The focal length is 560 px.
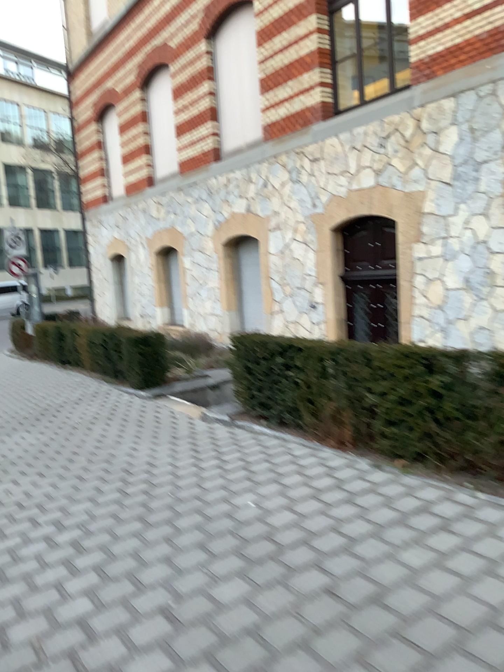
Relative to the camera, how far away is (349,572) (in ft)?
8.34

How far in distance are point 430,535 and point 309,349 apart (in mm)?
2059

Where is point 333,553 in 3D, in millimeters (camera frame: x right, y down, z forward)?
(402, 1099, 2719)

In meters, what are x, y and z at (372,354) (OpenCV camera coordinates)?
(0.88, 0.19, 4.04)

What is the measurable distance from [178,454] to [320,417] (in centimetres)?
121

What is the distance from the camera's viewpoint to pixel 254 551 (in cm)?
285

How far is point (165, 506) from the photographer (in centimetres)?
356

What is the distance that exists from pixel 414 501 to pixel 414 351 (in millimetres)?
1038

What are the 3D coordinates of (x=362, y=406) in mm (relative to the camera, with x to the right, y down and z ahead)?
(832, 585, 4164)

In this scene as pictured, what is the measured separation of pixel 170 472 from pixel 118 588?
1.57 meters

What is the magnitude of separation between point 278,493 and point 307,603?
119 cm

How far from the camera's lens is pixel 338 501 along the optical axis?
333cm

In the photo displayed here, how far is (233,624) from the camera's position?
7.50ft

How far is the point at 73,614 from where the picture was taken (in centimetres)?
247

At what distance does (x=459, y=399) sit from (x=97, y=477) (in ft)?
9.16

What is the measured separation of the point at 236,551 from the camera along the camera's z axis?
287 cm

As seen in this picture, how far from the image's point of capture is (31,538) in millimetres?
3359

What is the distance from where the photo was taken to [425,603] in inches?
89.1
